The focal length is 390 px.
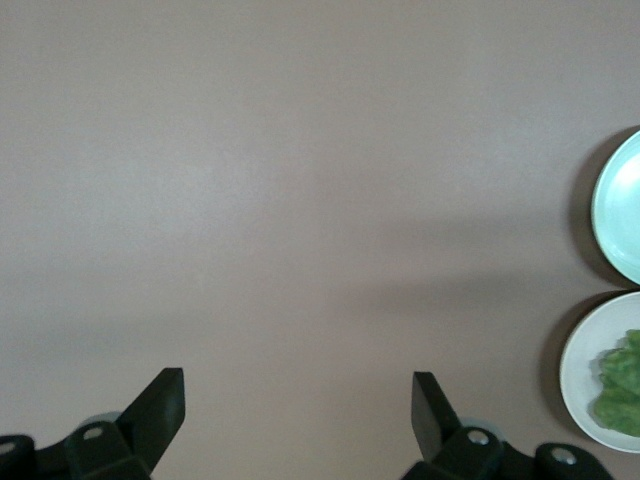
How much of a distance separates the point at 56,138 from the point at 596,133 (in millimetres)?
631

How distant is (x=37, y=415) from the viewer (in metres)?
0.481

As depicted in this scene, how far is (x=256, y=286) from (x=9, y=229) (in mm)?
302

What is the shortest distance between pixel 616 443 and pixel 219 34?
2.209 ft

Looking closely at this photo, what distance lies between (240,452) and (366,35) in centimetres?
52.6

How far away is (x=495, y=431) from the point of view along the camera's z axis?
483 mm

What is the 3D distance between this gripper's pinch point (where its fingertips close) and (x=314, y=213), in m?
0.309

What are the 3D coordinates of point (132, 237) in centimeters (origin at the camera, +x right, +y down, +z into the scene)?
(-22.7, -0.8, 46.0)

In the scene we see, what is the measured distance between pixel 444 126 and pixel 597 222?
20.4 centimetres

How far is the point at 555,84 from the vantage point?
1.453 ft

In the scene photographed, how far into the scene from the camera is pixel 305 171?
0.453 m

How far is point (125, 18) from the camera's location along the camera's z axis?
0.436m

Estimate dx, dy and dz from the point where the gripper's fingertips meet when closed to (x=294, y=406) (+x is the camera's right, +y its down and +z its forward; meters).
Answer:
(-0.025, 0.139, 0.316)

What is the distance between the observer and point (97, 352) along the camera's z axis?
474mm

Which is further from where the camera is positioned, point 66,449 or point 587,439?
point 587,439

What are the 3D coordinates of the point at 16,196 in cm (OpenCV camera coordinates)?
(-36.3, -5.7, 45.5)

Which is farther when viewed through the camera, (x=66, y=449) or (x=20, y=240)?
(x=20, y=240)

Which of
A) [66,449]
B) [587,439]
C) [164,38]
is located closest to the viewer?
[66,449]

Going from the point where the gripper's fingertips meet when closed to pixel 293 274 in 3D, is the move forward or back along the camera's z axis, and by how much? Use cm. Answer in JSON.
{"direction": "forward", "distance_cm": 30.0}

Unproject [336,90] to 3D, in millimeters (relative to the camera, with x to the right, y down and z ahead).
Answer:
(15, -177, 444)

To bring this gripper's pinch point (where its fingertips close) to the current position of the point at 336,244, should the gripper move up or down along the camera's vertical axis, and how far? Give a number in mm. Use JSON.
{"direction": "up", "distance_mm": 62}

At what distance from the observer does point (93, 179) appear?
45.3 centimetres

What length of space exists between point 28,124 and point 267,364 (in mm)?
398

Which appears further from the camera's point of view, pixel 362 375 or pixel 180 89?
pixel 362 375

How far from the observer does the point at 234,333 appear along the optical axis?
0.472 m

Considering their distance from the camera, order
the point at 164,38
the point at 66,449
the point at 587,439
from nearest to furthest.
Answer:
1. the point at 66,449
2. the point at 164,38
3. the point at 587,439

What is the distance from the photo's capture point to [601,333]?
46.5 cm
